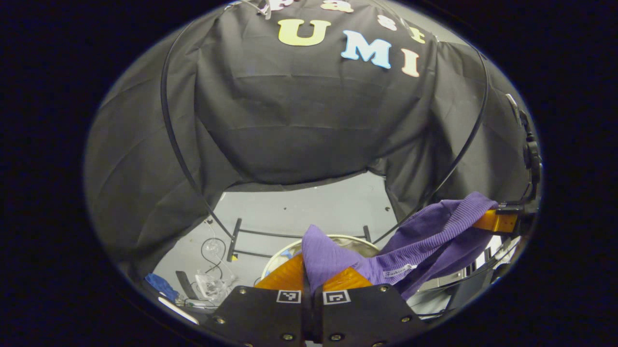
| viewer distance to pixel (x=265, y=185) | 109.9 cm |
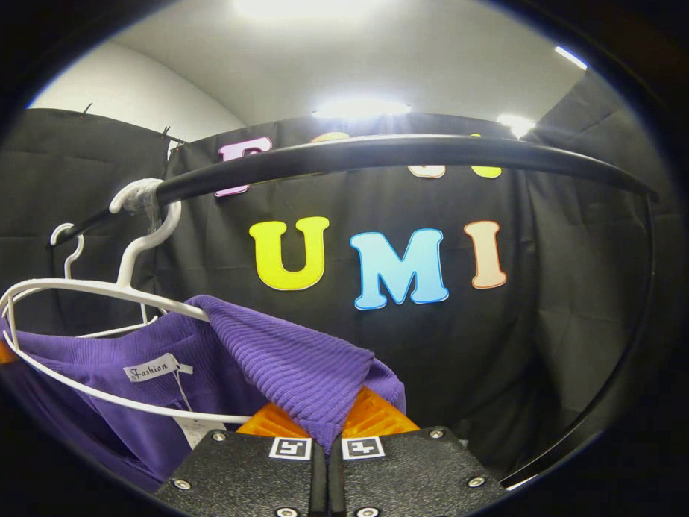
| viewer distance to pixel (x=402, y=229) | 92.7 cm |
